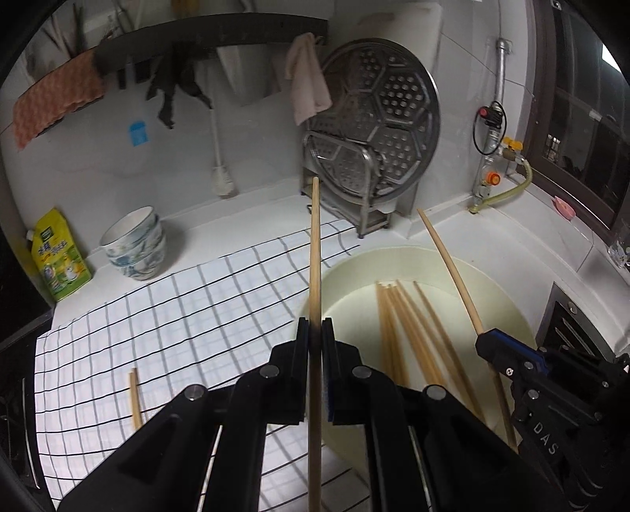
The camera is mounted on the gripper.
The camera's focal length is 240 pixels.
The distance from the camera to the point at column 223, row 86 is 33.3 cm.
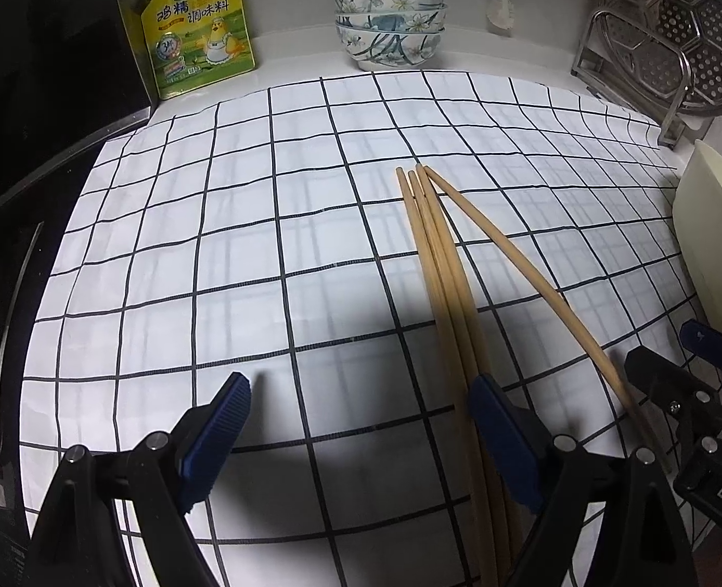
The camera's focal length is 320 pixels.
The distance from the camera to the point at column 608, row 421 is 11.2 cm.
